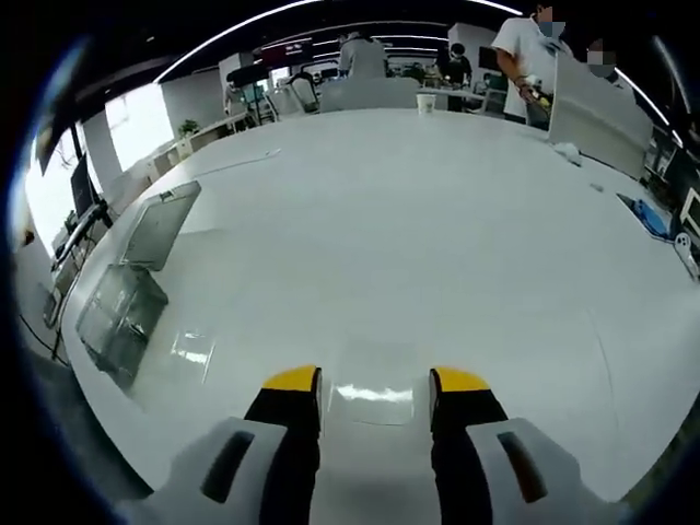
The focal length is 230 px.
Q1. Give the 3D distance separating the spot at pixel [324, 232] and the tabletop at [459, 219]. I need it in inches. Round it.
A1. approx. 6 inches

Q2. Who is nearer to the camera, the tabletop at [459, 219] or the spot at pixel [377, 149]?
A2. the tabletop at [459, 219]

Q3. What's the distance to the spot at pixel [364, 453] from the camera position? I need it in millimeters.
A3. approx. 95 millimeters

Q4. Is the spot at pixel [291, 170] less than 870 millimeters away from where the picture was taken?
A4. yes

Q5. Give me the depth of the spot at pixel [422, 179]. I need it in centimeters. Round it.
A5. approx. 29 centimeters

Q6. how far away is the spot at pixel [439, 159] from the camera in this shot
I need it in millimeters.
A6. approx. 354 millimeters

